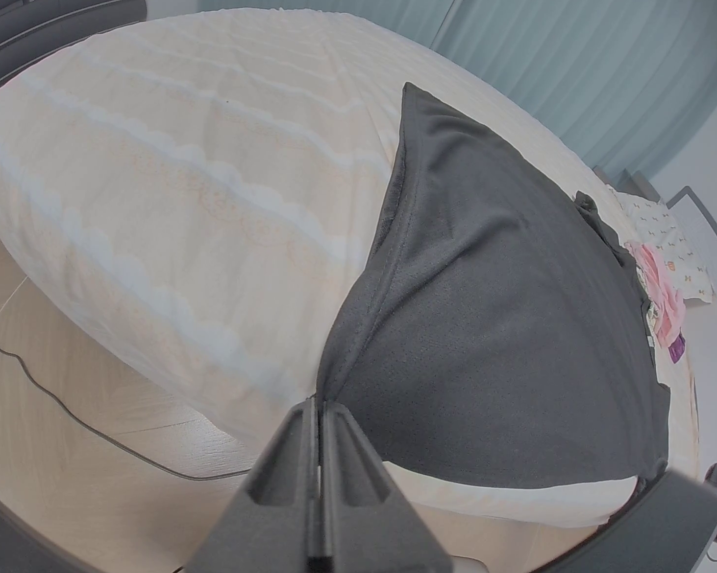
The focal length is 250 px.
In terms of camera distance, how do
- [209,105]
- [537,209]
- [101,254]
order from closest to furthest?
[101,254] < [209,105] < [537,209]

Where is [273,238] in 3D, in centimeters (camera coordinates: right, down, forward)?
(-4.3, -2.5, 12.3)

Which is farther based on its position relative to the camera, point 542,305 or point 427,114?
point 427,114

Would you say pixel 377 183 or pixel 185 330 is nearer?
pixel 185 330

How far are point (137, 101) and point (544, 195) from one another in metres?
0.436

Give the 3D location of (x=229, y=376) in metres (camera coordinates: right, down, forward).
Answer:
(-0.054, 0.039, 0.097)

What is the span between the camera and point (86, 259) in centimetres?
8.2

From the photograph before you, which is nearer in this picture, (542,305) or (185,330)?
(185,330)

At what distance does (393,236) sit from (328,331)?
6.6cm

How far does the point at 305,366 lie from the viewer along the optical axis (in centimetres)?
10.6

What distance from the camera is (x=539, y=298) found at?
0.182 metres

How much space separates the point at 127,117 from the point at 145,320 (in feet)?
0.522

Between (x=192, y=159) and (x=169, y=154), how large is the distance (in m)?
0.016

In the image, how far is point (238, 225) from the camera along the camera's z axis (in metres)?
0.118

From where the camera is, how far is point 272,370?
0.331 feet

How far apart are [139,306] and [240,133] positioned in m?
0.133

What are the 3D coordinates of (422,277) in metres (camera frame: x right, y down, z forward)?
(0.034, -0.005, 0.138)

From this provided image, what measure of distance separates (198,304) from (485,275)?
0.556 ft

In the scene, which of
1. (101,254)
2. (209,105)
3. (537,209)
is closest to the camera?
(101,254)

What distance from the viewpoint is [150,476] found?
0.293m

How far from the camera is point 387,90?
296 mm

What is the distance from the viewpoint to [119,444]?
0.294 m

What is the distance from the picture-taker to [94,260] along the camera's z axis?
0.084 meters
